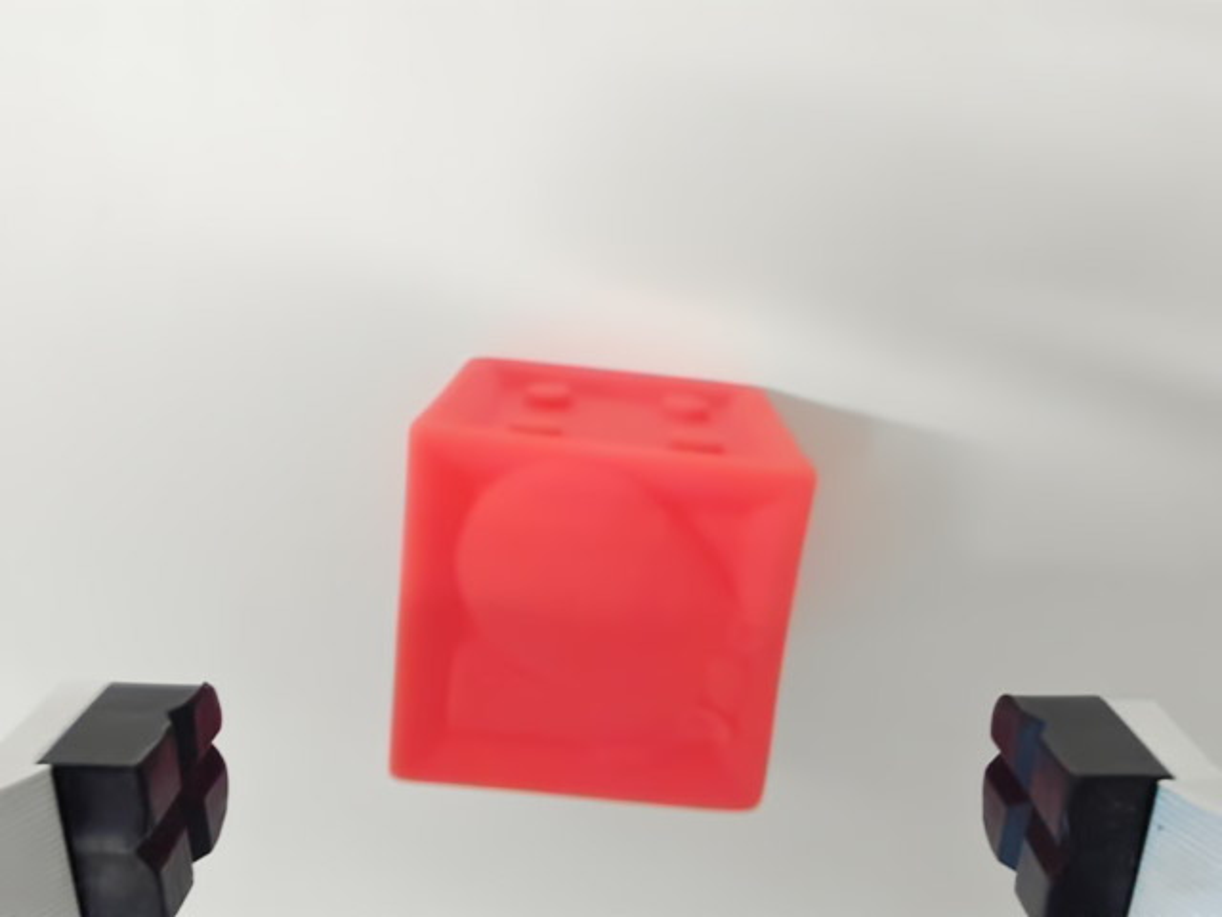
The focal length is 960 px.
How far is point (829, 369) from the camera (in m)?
0.173
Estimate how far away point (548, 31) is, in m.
0.157
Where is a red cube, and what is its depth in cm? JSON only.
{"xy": [608, 520], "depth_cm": 12.9}
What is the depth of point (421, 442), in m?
0.124
